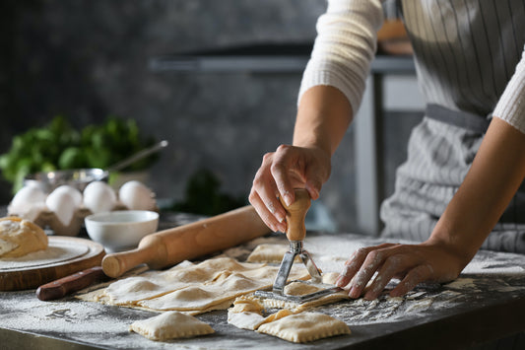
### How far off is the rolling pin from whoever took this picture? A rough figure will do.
4ft.

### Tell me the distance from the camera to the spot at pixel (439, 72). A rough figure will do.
4ft.

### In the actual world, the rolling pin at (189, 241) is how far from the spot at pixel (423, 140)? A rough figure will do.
1ft.

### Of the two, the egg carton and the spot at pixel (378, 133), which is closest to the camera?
The egg carton.

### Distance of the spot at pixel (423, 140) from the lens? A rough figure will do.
4ft.

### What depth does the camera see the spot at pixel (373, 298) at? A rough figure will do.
3ft.

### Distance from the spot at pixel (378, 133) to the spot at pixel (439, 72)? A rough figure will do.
2ft.

